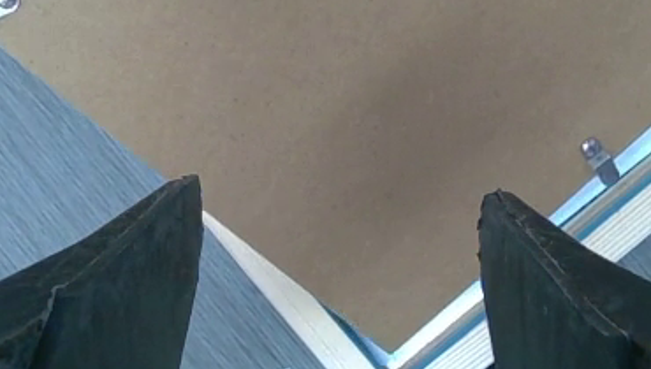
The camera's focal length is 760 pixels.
**What's farther from the viewpoint: the point at (227, 269) or the point at (553, 94)?**
the point at (227, 269)

**Between the point at (252, 269) and the point at (562, 55), which is further from where the shot was taken?**
the point at (252, 269)

**what depth is the point at (491, 7) at
[centimetres]**
25.0 centimetres

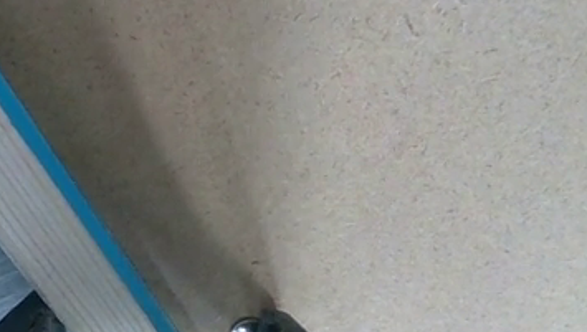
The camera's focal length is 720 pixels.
**Between the point at (566, 301) and the point at (298, 111), which is further from where the shot was taken?**
the point at (566, 301)

**what depth is the point at (458, 22) at
[centimetres]**
13.0 centimetres

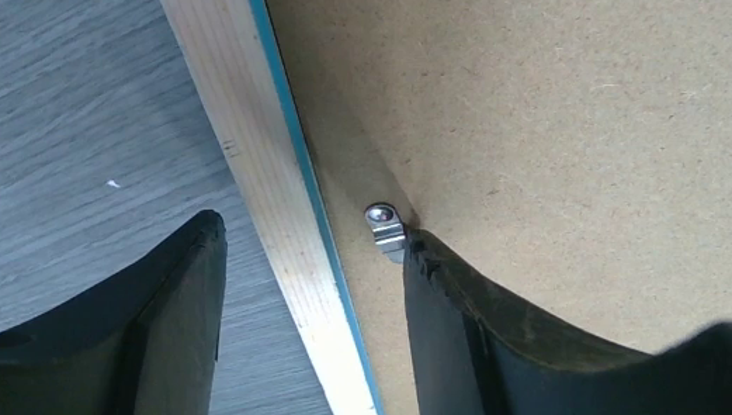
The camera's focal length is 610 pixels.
**Between the point at (658, 18) and the point at (336, 186), which is further from where the shot was taken?**
the point at (336, 186)

**what depth is the point at (200, 0) at
[centimetres]**
10.3 centimetres

